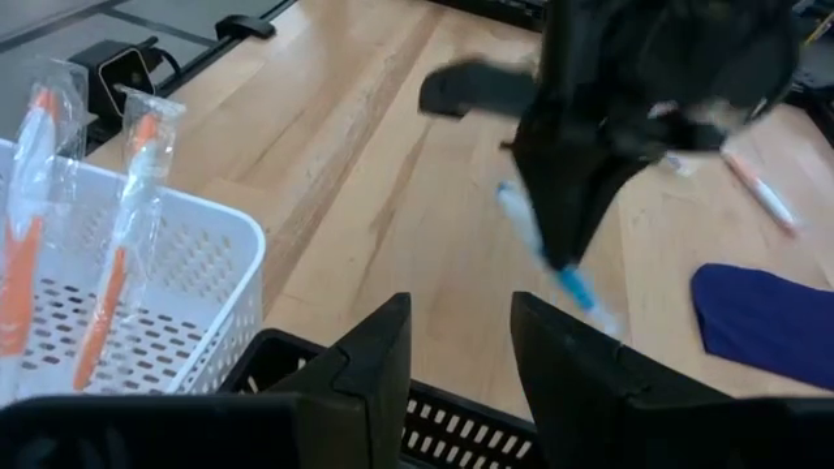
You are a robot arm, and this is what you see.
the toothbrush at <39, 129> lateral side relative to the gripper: Left.
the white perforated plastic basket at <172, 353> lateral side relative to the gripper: Left.
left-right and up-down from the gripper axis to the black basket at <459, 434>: 0.01 m to the right, then 0.10 m down.
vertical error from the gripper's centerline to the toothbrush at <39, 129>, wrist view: 0.04 m up.
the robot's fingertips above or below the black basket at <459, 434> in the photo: Above.
